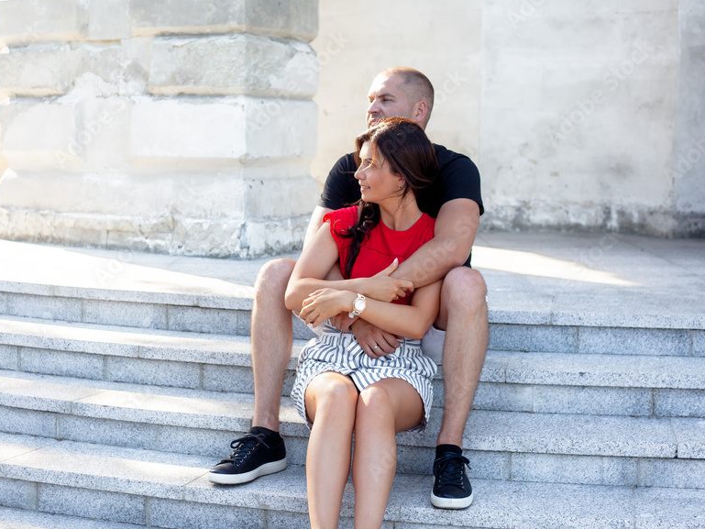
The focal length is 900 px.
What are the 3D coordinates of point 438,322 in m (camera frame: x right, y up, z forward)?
(0.32, -0.22, 3.40)

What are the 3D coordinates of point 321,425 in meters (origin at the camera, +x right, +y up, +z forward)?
(-0.10, -0.53, 2.95)

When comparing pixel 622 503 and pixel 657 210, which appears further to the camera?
pixel 657 210

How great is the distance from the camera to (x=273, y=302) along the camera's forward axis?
348cm

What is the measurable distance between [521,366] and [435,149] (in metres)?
0.95

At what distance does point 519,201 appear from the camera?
748 centimetres

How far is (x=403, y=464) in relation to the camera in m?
3.41

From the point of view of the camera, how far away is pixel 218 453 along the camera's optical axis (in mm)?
3580

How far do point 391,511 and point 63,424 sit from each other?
1.52 meters

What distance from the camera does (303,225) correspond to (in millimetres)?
6028

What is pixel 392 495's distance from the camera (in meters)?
3.16

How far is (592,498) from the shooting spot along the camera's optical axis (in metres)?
3.16

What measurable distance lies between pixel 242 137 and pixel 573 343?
8.40ft

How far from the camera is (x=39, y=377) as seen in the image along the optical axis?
4106 millimetres

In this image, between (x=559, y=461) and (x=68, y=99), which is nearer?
(x=559, y=461)

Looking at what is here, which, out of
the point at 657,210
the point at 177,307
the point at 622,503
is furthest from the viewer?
the point at 657,210

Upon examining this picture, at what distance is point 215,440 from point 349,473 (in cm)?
61

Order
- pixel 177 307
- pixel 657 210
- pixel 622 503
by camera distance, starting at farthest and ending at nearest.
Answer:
pixel 657 210 > pixel 177 307 > pixel 622 503

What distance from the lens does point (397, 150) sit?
3221 mm

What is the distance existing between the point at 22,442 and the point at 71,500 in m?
0.47

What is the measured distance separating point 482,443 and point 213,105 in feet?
10.1

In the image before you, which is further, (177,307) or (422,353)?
(177,307)

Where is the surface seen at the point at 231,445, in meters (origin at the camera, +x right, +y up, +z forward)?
(-0.45, -0.67, 3.36)
